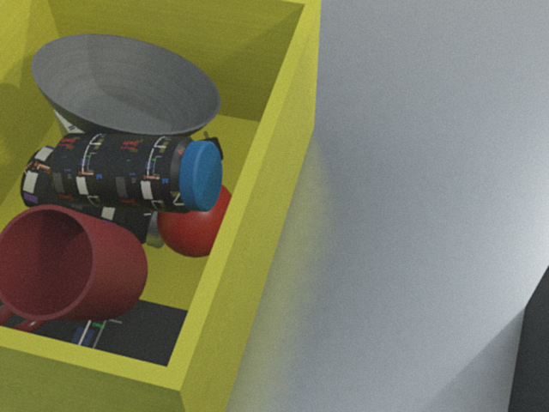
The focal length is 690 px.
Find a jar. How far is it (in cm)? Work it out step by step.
Location: (136, 172)
Opposite edges: (49, 169), (222, 176)
Apparent span = sqrt((222 - 49)**2 + (176 - 169)**2) = 173 px
Actual span ~ 13.9 cm
Depth = focal length * actual span / apparent span = 690 * 13.9 / 173 = 55.4 cm
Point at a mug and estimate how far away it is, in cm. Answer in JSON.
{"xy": [63, 265], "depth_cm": 52.9}
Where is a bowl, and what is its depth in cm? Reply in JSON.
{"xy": [124, 86], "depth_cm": 70.0}
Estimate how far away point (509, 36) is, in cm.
87.8
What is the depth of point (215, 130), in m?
0.774
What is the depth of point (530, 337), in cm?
56.9
